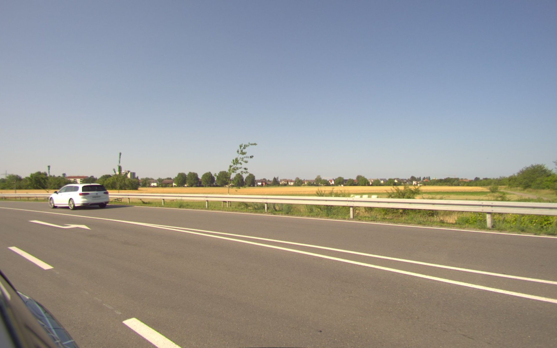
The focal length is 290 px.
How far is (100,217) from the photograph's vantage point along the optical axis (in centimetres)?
1271

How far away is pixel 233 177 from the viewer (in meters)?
20.5

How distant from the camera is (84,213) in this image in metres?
15.1

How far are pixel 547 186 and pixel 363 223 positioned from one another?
95.1 m

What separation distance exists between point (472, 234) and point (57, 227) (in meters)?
12.9

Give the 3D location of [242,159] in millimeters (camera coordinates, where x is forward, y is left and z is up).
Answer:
(20492, 2243, 906)

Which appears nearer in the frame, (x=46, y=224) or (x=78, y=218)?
(x=46, y=224)

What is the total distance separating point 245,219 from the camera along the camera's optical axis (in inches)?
429

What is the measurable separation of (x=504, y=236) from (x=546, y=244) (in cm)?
87

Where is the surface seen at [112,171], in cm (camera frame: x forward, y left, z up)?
(2821, 1570, 16)

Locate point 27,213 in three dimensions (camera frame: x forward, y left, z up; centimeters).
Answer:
(1574, 1339, -215)

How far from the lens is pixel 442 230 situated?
307 inches

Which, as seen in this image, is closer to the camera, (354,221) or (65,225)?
(354,221)

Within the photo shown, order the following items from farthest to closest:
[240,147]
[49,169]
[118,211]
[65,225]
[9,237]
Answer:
[49,169] > [240,147] > [118,211] > [65,225] > [9,237]

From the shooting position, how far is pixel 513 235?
6951 mm

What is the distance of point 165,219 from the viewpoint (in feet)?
37.5

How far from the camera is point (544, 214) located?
285 inches

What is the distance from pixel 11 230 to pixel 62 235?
263cm

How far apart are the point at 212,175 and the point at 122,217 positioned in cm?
811

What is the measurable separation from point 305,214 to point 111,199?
1115 cm

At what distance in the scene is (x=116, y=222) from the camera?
36.2 feet

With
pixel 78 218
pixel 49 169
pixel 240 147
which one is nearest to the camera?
pixel 78 218

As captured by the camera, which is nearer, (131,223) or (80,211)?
(131,223)
